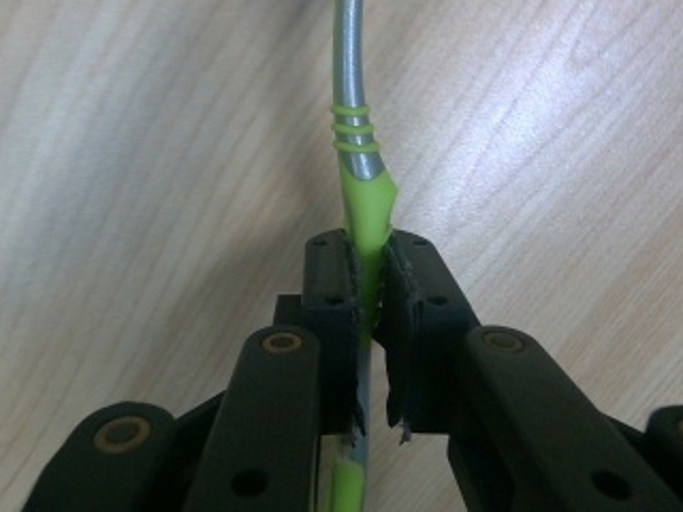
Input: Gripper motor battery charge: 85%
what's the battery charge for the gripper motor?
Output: 85%
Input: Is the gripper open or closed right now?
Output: It's mostly closed, with its jaws around the green and grey object.
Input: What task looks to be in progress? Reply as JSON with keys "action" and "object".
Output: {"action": "gripping or picking up", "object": "slender green and grey item"}
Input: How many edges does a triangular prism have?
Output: 9 edges
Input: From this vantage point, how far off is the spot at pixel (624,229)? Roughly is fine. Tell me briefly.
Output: I'd say 13 cm.
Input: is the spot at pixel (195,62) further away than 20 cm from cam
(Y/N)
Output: N
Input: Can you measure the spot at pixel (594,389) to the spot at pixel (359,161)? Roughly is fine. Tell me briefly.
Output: Straight line: 10 cm.
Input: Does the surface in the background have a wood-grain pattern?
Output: Yes, it has a light wood-grain pattern.
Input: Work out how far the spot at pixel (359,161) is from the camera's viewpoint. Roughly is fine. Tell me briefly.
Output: The depth is 9 cm.
